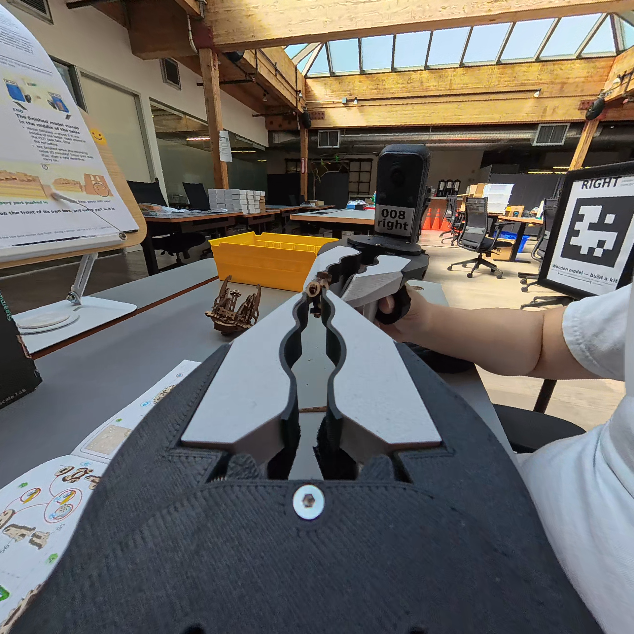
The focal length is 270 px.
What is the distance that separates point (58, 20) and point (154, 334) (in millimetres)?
5348

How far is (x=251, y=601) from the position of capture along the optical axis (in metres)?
0.040

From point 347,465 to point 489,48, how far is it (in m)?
7.698

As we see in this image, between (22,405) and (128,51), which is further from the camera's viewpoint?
(128,51)

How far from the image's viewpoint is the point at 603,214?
0.626 m

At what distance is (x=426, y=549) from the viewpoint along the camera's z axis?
44mm

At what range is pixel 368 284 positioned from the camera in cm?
17.4

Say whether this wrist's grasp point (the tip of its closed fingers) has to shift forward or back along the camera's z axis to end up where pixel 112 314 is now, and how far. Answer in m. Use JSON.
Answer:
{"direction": "forward", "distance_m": 0.330}

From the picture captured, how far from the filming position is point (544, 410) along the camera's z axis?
2.750 feet

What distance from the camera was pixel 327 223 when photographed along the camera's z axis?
1855 millimetres

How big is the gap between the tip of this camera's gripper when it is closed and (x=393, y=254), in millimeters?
116

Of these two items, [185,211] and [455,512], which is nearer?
[455,512]

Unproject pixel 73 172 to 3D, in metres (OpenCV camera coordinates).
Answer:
(-0.376, -0.222, 0.410)

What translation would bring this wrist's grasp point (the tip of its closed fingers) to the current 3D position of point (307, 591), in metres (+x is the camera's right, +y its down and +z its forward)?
(-0.001, 0.056, -0.113)

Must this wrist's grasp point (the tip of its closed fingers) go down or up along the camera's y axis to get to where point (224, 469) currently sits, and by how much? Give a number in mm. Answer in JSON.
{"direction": "down", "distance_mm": 49}

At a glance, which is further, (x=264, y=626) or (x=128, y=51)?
(x=128, y=51)

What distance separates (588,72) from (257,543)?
8.468m

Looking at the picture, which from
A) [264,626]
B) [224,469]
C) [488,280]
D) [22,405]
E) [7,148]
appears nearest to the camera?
[264,626]

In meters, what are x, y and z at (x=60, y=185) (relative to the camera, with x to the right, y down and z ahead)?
(-0.379, -0.194, 0.393)

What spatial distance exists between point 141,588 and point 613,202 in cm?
94.3

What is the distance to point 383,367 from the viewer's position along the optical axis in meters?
0.085

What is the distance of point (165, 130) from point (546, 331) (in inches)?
250.69

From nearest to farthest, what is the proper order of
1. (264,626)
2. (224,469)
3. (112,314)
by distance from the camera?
(264,626), (224,469), (112,314)

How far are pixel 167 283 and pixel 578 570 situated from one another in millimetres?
781

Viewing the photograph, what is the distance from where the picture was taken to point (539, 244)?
306.3cm

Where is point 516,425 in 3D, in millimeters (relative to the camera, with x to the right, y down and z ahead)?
(322, 175, 429)

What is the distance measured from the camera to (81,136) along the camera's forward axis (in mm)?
427
